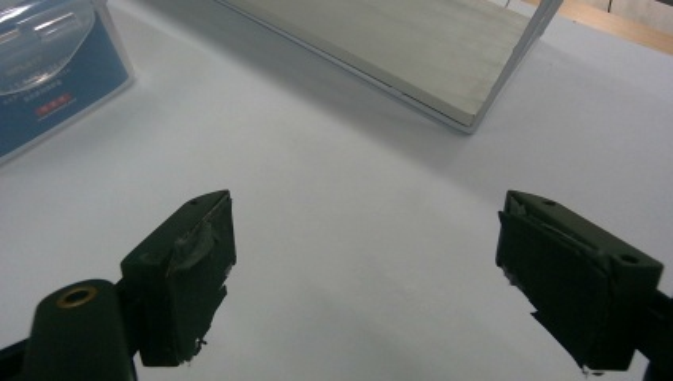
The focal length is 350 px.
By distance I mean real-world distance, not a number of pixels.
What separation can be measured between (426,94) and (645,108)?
18.1 cm

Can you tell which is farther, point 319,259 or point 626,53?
point 626,53

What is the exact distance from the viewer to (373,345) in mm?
156

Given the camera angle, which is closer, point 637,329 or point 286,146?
point 637,329

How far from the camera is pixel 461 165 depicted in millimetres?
219

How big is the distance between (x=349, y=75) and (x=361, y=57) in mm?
16

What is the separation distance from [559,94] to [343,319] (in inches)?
9.51

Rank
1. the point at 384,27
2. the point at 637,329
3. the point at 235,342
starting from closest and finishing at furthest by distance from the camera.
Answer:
the point at 637,329
the point at 235,342
the point at 384,27

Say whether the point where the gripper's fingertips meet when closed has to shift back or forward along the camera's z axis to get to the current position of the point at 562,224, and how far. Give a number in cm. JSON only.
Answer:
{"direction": "back", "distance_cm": 3.6}

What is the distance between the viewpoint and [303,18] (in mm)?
275

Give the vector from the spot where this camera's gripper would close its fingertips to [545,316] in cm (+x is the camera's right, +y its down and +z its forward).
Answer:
(4.2, 2.4, -3.0)

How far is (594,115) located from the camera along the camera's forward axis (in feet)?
0.842

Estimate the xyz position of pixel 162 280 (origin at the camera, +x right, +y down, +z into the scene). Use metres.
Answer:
(-0.032, 0.016, 0.063)

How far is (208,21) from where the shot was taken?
11.10 inches

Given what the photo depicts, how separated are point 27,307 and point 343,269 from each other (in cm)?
14.2

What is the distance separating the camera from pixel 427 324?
16.3 centimetres

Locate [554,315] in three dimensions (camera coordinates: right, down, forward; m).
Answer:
(0.051, 0.029, 0.079)

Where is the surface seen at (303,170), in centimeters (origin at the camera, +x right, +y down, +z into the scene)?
(-1.9, -1.2, 20.7)

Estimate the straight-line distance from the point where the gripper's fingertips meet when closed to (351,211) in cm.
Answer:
8.1

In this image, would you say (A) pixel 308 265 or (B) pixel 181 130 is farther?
(B) pixel 181 130

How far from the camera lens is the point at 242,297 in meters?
0.162

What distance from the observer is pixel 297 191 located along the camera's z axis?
0.198 m

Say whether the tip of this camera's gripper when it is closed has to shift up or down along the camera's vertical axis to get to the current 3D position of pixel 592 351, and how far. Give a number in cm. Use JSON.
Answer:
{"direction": "down", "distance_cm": 2.6}

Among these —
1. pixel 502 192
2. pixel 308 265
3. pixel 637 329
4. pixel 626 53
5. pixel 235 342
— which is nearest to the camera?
pixel 637 329

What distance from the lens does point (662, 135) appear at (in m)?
0.251

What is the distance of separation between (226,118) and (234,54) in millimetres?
67

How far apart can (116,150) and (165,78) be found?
67 millimetres
